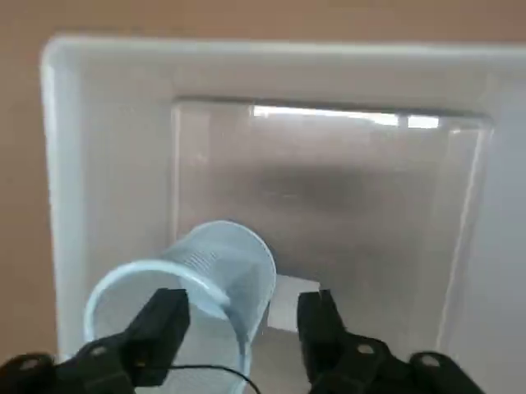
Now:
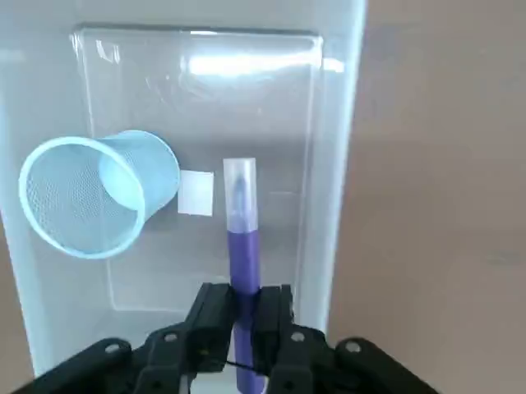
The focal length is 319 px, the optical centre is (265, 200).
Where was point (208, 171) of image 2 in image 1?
[312, 278]
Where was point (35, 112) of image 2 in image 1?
[116, 207]
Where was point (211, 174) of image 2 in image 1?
[316, 284]
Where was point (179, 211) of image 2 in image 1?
[270, 325]
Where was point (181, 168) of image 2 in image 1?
[278, 272]
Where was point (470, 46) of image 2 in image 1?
out of view
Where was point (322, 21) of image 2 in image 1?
[494, 98]
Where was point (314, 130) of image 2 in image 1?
[467, 241]
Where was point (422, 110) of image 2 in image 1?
out of view
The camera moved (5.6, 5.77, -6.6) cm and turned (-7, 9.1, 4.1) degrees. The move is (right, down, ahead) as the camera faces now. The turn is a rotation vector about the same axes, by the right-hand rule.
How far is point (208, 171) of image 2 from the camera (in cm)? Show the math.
Same point in image 1: (312, 278)
Lens distortion: small
Without the rotation = (312, 278) rotated by (7, -9.1, -4.1) degrees = (264, 235)
Parallax in y = 235 - 171 = 64 px
Pixels from centre = 235 - 200 = 35 px
Depth = (focal length * move down - pixels from centre * move ahead) / parallax = (319 * 5.77 - 35 * (-6.6)) / 64 = (1840.63 - (-231)) / 64 = 2071.63 / 64 = 32.4 cm
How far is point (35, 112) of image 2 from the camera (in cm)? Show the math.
Same point in image 1: (116, 207)
Lens distortion: small
Without the rotation = (116, 207) rotated by (7, -9.1, -4.1) degrees = (48, 180)
Parallax in y = 180 - 112 = 68 px
Pixels from centre = 180 - 200 = -20 px
Depth = (focal length * move down - pixels from centre * move ahead) / parallax = (319 * 5.77 - (-20) * (-6.6)) / 68 = (1840.63 - 132) / 68 = 1708.63 / 68 = 25.1 cm
